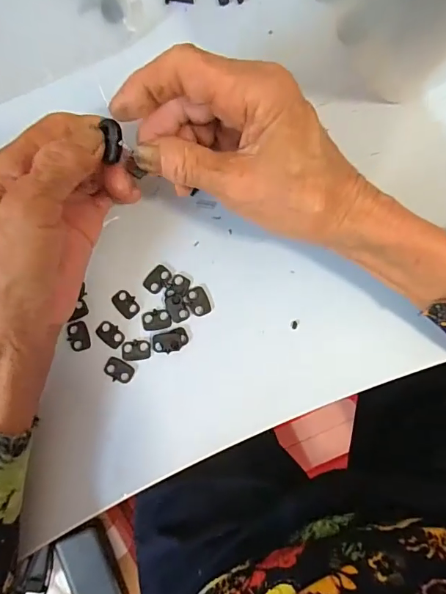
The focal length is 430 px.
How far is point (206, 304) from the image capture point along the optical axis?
0.902 feet

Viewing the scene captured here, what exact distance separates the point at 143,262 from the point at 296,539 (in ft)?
0.881

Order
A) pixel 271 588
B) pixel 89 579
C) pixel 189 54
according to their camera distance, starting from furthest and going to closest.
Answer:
pixel 89 579 → pixel 271 588 → pixel 189 54

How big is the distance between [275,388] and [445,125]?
0.199 meters

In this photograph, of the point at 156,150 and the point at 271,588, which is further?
the point at 271,588

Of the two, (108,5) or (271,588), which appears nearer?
(108,5)

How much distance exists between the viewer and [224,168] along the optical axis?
205 mm

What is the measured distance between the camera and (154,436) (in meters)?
0.273

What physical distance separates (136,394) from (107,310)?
5.7 centimetres

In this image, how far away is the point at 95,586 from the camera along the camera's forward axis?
0.660 meters

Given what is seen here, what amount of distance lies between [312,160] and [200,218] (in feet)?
0.326

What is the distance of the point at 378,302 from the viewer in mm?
268

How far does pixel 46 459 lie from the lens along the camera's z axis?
278mm

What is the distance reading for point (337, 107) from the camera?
276 mm

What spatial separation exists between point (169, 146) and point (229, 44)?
0.126m

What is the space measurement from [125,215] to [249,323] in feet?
0.354

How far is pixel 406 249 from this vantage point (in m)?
0.213

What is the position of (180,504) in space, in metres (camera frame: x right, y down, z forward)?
(-0.038, 0.188, 0.390)

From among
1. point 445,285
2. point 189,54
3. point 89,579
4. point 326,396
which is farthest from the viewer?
point 89,579

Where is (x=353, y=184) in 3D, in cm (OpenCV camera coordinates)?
(6.3, -5.4, 20.8)

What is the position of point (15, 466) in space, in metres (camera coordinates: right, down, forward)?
(-0.113, 0.093, 0.236)

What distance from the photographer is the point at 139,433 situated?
0.273 m
